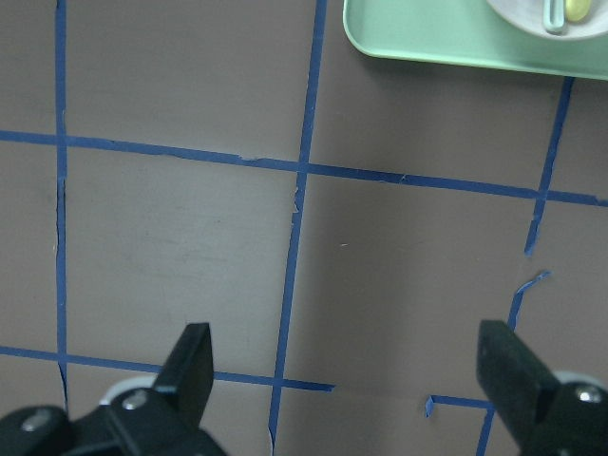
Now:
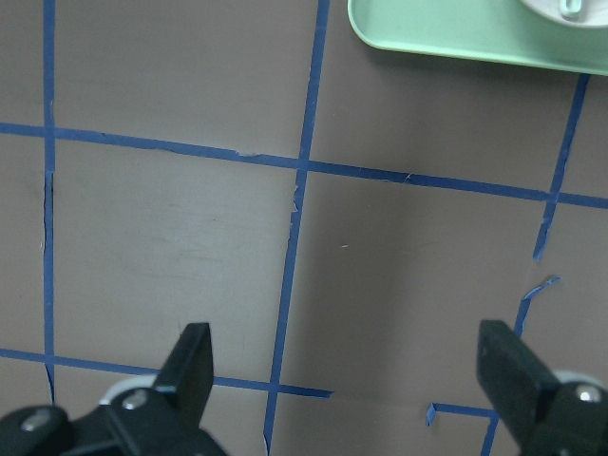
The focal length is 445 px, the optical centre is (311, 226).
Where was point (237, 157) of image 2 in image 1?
[240, 161]
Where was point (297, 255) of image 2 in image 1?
[299, 254]
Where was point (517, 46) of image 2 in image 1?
[502, 52]
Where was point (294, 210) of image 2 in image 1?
[295, 211]
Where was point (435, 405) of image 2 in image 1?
[433, 397]
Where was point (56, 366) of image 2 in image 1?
[69, 364]
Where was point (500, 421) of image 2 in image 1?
[497, 415]
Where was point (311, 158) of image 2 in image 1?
[310, 161]
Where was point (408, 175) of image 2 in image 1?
[403, 175]
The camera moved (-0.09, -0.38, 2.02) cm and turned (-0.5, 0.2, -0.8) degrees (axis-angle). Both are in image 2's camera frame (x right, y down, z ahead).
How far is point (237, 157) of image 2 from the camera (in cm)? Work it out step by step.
Same point in image 1: (240, 161)
Lens distortion: small
With the camera's turn undone = (240, 161) rotated by (0.5, -0.2, 0.8) degrees = (239, 156)
Shift in x = 239 - 237 = 2 px, too small to triangulate
Depth by eye: about 41.7 cm
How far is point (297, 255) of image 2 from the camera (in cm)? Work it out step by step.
Same point in image 1: (299, 254)
Lens distortion: small
With the camera's turn undone = (299, 254) rotated by (0.5, -0.2, 0.8) degrees = (297, 250)
Shift in y = 250 - 255 = -5 px, too small to triangulate
Depth by eye: about 43.8 cm
